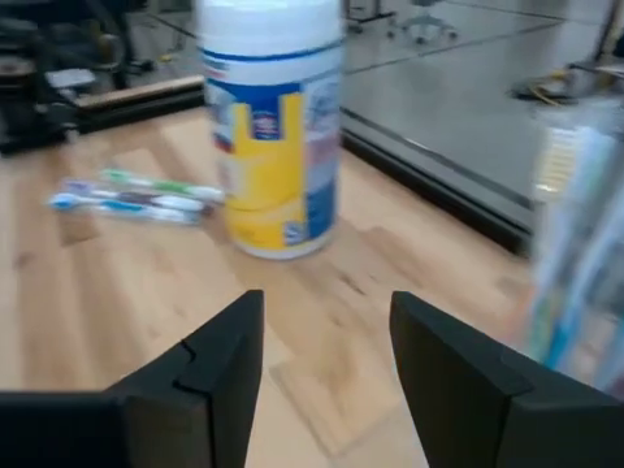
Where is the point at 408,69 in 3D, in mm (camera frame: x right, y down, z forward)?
(839, -1435, 3744)

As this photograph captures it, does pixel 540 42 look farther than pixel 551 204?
Yes

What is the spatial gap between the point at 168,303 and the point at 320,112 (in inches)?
7.78

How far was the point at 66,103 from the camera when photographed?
619mm

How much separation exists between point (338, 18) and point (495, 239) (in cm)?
24.6

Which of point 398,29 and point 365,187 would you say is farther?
point 398,29

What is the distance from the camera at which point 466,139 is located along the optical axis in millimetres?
2618

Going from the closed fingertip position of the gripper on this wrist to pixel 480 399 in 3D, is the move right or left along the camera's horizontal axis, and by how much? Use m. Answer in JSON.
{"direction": "right", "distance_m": 0.022}

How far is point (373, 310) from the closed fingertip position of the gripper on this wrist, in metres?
0.239

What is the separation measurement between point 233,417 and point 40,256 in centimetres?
40.9

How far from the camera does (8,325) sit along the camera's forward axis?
0.326m

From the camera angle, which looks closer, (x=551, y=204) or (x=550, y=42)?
(x=551, y=204)

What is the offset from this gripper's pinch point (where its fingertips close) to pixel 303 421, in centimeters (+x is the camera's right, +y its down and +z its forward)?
(-1.0, 9.9, 15.6)

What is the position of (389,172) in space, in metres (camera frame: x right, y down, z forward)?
(0.091, -0.074, 0.511)

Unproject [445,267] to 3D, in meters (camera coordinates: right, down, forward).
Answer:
(0.118, 0.030, 0.383)

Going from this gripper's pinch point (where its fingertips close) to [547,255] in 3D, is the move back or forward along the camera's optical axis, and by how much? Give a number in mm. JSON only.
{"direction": "forward", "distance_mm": 73}

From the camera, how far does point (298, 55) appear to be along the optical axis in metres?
0.285

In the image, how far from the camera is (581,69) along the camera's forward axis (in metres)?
3.265

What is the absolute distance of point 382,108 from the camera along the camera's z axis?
302.4cm

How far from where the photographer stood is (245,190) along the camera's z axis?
347 mm

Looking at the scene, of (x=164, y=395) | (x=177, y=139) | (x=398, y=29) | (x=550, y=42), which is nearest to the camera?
(x=164, y=395)

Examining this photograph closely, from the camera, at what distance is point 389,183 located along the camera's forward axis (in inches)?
19.66

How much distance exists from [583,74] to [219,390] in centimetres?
398.6

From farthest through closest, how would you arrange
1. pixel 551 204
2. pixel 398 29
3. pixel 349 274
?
pixel 398 29, pixel 349 274, pixel 551 204

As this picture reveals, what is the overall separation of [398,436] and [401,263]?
0.162 m

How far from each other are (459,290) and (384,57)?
160.25 inches

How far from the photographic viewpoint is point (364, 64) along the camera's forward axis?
3.880 meters
